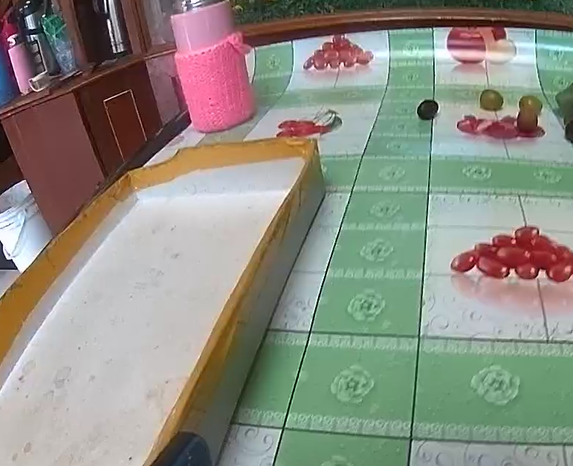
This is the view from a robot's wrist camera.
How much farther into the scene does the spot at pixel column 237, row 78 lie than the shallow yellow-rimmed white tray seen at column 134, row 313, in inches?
8.1
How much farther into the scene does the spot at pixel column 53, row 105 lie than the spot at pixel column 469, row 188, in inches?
39.7
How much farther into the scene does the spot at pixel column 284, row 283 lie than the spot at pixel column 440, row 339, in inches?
2.0
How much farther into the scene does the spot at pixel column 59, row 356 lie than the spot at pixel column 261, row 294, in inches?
1.6
